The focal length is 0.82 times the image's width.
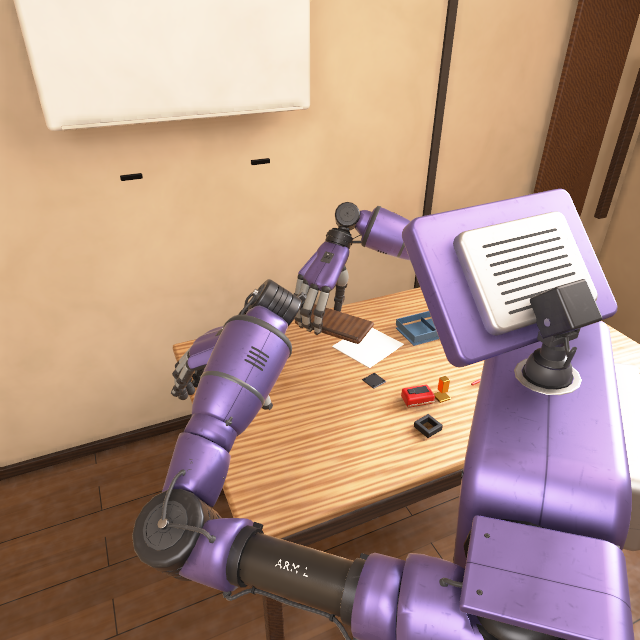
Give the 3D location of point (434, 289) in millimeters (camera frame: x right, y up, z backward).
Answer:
(174, 46, -803)

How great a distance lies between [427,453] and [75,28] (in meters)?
1.556

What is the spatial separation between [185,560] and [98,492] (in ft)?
5.893

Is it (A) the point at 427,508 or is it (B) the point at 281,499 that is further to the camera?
(A) the point at 427,508

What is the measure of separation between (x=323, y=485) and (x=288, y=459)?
133 millimetres

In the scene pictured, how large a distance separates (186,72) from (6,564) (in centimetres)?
193.7

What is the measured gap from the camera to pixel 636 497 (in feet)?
2.426

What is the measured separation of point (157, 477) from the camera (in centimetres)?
241.3

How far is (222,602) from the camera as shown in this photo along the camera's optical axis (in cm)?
193.5

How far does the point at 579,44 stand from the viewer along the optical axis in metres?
2.415

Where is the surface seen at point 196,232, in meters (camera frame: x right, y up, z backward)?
(-0.513, 0.364, -2.202)

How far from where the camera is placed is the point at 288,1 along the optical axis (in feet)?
5.496

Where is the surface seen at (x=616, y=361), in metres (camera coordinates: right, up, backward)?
(1.054, -0.148, -1.884)

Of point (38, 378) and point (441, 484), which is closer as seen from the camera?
point (441, 484)

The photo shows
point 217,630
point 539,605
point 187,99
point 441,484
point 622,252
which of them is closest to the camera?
point 539,605

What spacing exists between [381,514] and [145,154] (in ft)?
4.917

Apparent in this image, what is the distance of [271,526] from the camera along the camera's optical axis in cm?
130.9

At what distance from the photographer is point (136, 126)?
75.03 inches

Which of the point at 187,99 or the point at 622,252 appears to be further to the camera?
the point at 622,252

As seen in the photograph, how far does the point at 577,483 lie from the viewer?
2.252 feet

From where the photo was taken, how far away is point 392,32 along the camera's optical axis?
2.118 meters

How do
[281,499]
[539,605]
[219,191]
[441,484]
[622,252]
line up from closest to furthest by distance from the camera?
[539,605], [281,499], [441,484], [219,191], [622,252]

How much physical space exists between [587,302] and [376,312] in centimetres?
138.1
